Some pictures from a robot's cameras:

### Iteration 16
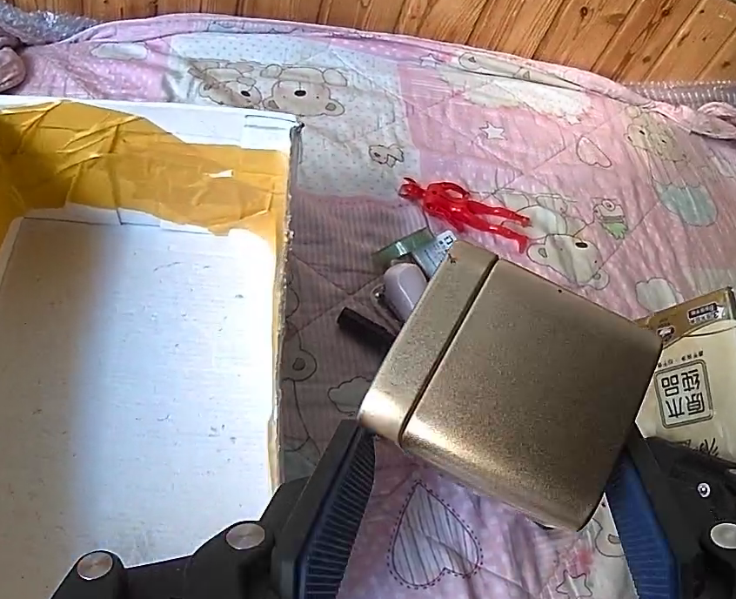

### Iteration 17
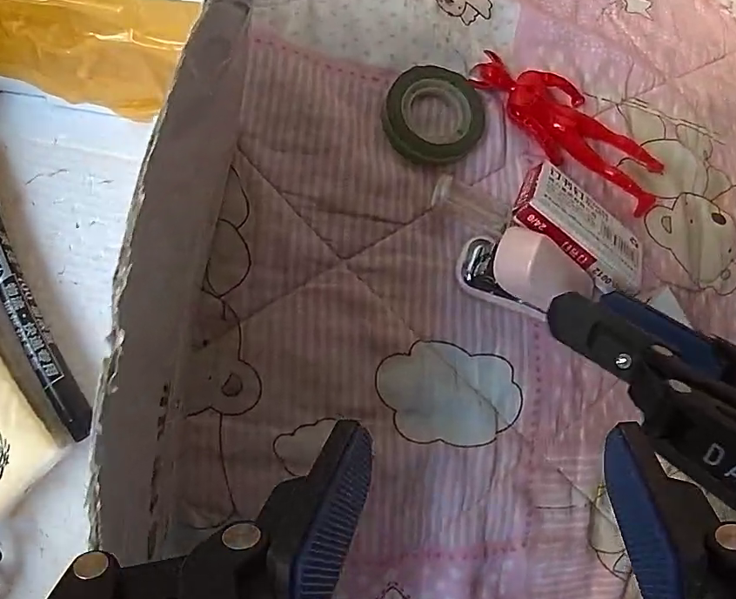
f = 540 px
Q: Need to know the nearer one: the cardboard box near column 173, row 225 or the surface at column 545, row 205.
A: the cardboard box near column 173, row 225
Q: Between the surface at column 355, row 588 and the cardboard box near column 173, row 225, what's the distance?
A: about 6.7 inches
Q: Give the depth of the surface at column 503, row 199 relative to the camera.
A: about 9.4 inches
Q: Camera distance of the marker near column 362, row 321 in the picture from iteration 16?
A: about 14.6 inches
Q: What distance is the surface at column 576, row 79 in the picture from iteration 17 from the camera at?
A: about 10.2 inches
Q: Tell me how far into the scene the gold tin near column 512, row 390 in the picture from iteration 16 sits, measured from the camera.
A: about 3.8 inches
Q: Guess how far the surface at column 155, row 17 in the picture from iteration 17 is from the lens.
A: about 5.2 inches
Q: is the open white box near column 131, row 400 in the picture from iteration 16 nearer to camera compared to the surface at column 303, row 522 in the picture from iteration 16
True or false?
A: false
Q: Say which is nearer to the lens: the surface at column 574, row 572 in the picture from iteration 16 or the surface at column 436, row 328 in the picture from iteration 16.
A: the surface at column 436, row 328 in the picture from iteration 16
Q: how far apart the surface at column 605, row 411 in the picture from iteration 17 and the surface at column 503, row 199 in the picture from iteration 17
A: about 4.5 inches
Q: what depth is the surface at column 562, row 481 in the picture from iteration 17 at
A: about 9.1 inches
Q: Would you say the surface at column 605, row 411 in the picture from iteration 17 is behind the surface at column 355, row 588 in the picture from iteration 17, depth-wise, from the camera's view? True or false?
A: true
